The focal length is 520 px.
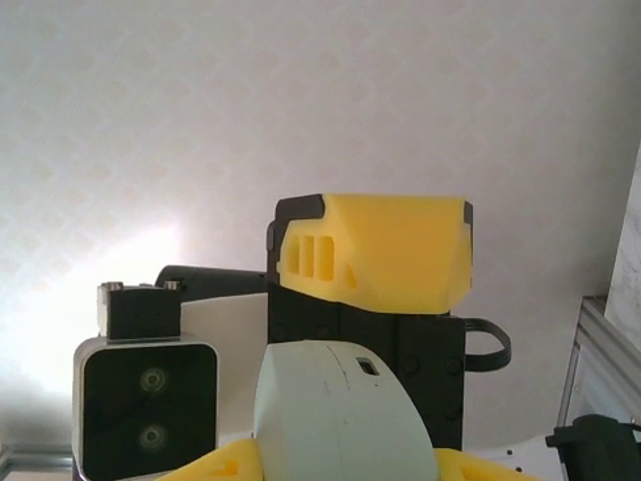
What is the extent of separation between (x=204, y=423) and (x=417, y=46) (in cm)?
58.2

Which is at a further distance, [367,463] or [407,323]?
[407,323]

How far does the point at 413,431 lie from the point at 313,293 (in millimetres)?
57

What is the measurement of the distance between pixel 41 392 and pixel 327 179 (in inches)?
21.67

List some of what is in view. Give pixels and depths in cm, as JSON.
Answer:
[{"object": "case", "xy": [348, 443], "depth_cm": 7.3}]

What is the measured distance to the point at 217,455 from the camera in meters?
0.084

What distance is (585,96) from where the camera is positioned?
65.2 cm

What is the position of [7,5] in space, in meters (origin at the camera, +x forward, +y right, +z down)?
(0.640, -0.364, -0.272)

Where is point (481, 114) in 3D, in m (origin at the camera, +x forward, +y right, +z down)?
(0.662, 0.206, -0.160)

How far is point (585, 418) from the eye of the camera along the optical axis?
0.460 meters

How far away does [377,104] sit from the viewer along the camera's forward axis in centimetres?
66.2

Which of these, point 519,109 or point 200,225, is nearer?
point 519,109

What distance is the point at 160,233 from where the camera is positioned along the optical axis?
0.716 meters

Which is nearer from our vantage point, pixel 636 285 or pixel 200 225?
pixel 636 285

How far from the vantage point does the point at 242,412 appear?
0.588 feet

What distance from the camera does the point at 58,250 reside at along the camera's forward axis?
72.9 cm

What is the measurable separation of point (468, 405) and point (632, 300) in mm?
302

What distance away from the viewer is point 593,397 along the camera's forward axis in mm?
689
